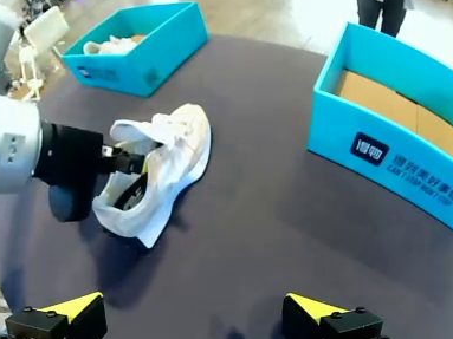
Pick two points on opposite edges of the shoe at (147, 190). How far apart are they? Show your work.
Physical size ~ 21.1 cm
Opposite edges: (136, 237), (167, 114)
Apparent size = sqrt((167 - 136)**2 + (237 - 114)**2) = 127 px
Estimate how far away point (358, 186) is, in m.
0.36
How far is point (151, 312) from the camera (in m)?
0.38
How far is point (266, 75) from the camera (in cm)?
51.7
